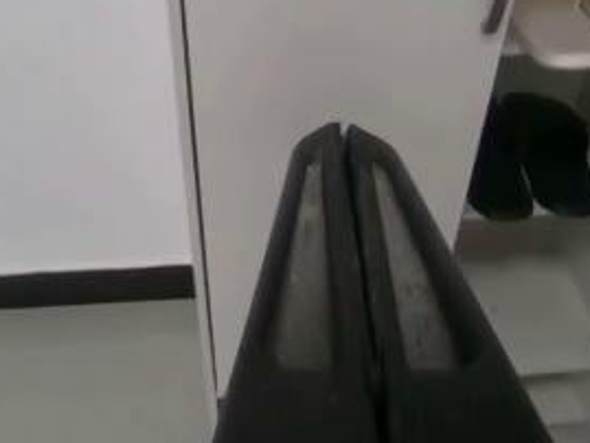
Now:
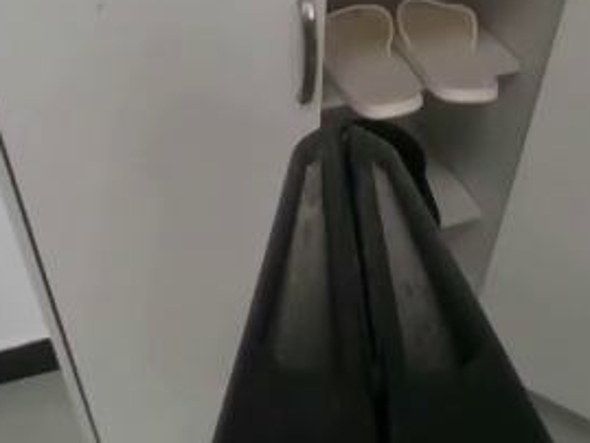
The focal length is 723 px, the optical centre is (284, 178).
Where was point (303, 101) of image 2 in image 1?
[487, 32]
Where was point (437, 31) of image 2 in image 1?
out of view
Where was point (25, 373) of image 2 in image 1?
[148, 295]
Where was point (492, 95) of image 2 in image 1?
out of view
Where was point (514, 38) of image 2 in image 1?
out of view
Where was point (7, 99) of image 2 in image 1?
out of view
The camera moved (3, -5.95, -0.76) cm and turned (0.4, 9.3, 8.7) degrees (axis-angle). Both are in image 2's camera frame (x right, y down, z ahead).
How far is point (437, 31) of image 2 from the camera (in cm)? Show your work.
Same point in image 1: out of view, so can't triangulate
Depth by eye ≈ 70.6 cm
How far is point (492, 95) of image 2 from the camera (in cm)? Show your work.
Same point in image 1: out of view, so can't triangulate
Depth by eye ≈ 64.7 cm
